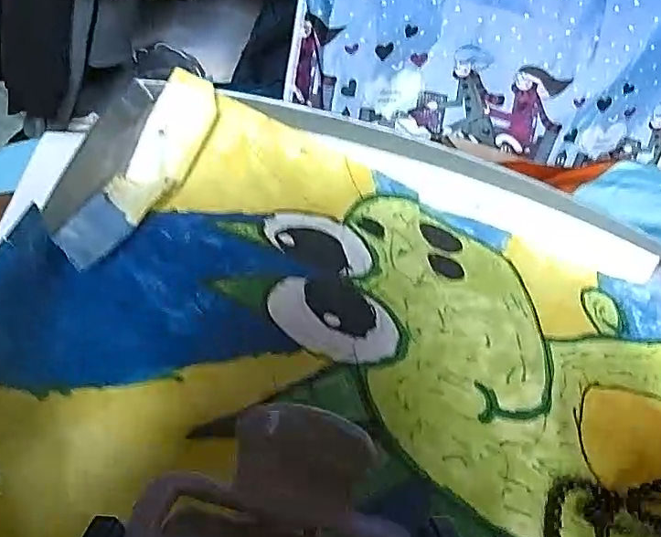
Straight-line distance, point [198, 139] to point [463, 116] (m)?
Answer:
0.657 metres
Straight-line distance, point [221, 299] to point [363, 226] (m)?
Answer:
0.091 metres
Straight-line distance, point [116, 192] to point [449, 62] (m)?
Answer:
0.690 metres
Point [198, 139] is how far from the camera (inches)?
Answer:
9.9 inches
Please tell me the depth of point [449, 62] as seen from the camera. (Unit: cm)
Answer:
79.0 centimetres
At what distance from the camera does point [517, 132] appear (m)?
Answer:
0.810 metres
